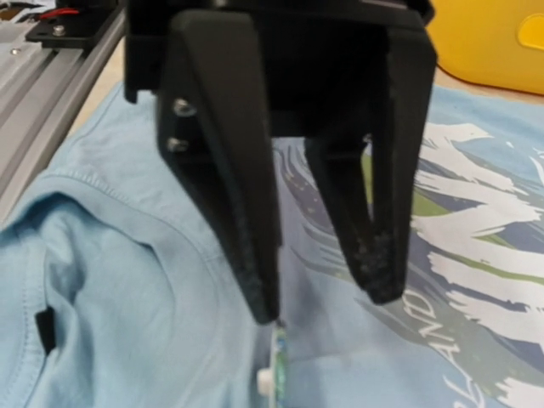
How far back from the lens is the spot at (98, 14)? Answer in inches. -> approximately 15.9 inches
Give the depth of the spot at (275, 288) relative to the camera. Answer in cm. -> approximately 10.6 centimetres
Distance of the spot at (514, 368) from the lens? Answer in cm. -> approximately 17.3 centimetres
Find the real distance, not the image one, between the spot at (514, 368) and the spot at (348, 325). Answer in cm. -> approximately 8.0 centimetres
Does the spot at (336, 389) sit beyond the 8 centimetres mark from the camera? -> yes
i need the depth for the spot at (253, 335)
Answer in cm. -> approximately 17.2 centimetres
